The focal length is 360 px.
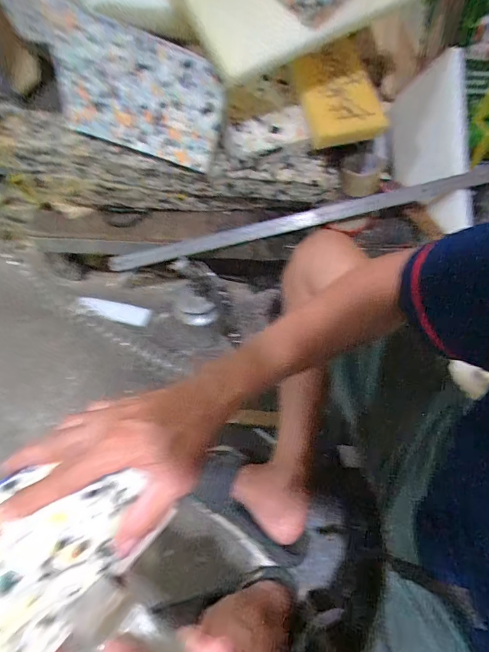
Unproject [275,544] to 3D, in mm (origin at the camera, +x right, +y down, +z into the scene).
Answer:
(47, 333, 532)

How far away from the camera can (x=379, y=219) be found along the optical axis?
0.739m

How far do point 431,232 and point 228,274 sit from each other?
463mm

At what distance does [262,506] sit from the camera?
53.3cm

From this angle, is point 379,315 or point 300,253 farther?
point 300,253

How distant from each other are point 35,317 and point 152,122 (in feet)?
1.663

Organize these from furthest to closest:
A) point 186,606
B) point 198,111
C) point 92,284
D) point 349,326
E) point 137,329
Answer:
point 92,284 → point 137,329 → point 198,111 → point 186,606 → point 349,326

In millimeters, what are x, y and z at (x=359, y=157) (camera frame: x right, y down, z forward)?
(273, -398, 859)

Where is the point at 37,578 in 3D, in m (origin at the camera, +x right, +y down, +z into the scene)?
(-0.117, 0.143, 0.199)

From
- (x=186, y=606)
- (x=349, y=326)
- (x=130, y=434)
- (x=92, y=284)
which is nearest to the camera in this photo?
(x=130, y=434)

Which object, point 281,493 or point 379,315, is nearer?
point 379,315

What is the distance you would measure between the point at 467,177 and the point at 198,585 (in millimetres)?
873

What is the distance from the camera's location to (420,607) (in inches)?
13.00

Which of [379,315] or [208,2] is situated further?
[208,2]

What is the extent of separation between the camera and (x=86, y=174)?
2.379 feet

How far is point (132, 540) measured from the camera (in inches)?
9.41

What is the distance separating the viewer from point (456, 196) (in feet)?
2.322

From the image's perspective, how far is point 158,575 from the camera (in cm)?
55.4

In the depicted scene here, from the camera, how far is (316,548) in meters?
0.583

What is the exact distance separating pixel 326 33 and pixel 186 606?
916mm

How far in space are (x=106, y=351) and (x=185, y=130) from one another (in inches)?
18.37

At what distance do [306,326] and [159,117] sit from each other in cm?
54.1

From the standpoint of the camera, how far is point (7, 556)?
0.212 meters
